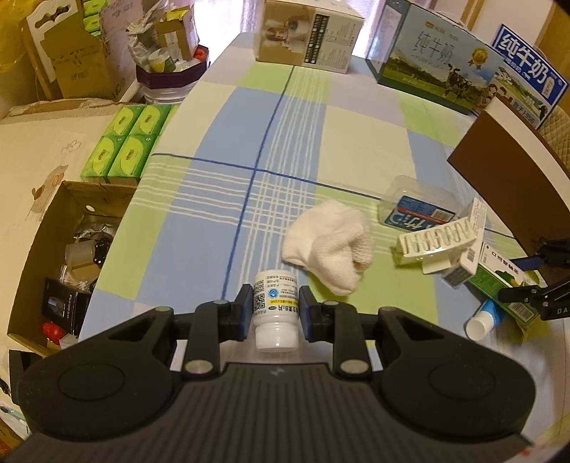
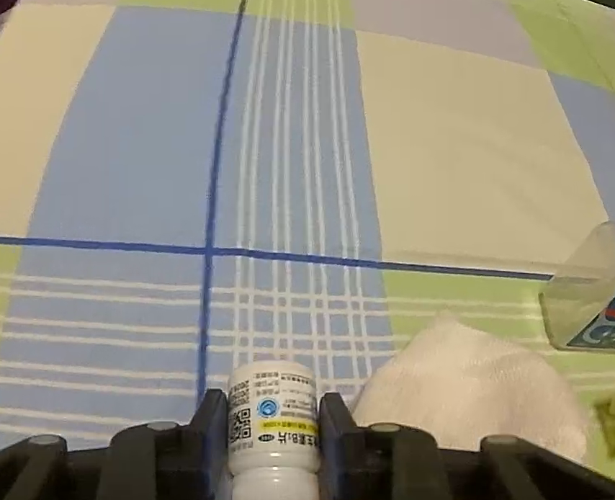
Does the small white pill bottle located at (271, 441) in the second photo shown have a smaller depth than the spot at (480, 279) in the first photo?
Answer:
Yes
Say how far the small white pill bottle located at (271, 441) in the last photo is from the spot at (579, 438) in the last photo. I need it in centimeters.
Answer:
9 centimeters
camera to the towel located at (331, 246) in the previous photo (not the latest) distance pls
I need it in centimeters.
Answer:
20 centimeters
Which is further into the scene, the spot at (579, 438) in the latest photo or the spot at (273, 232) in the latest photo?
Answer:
The spot at (273, 232) in the latest photo
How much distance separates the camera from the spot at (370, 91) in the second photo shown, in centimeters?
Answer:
29 centimeters
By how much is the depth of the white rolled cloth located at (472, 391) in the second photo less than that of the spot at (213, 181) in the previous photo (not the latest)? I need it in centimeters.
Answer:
13 centimeters
